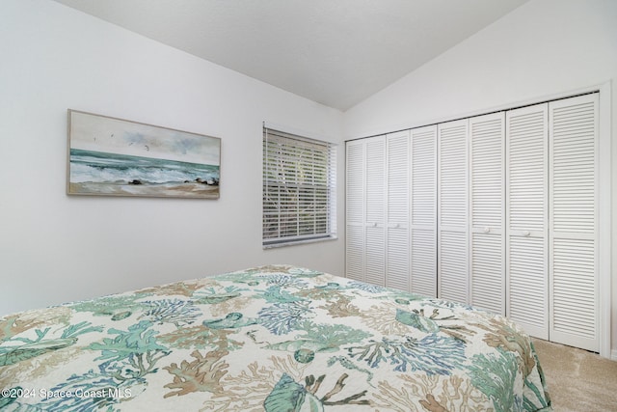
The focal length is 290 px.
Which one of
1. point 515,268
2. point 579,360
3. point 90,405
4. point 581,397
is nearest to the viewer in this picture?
point 90,405

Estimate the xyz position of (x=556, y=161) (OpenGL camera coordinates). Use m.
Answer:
(2.06, 0.37, -2.43)

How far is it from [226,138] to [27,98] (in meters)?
1.36

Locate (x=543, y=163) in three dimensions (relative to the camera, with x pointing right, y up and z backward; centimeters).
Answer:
(200, 36, -249)

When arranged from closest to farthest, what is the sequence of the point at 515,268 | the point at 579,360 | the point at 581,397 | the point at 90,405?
the point at 90,405
the point at 581,397
the point at 579,360
the point at 515,268

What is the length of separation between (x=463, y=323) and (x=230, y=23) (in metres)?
2.49

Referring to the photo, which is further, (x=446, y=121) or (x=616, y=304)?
(x=446, y=121)

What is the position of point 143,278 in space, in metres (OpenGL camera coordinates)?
(-1.28, -0.56, -2.26)

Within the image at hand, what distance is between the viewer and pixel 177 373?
789 mm

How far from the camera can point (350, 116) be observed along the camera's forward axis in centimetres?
390

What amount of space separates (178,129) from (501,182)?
2919 mm

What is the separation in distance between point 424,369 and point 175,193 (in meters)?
2.20

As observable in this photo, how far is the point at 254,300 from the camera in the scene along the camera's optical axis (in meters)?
1.42

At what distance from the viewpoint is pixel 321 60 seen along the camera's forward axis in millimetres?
2863

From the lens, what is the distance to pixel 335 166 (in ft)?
12.8

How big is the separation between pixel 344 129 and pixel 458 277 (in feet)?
7.46

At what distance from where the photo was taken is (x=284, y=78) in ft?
10.00

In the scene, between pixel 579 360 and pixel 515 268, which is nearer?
pixel 579 360

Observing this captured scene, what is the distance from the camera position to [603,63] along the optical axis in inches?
87.7

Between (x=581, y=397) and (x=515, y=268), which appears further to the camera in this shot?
(x=515, y=268)

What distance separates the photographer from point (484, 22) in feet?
8.87

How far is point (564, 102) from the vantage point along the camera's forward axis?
240 cm

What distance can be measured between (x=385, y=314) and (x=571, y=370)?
1.83 meters
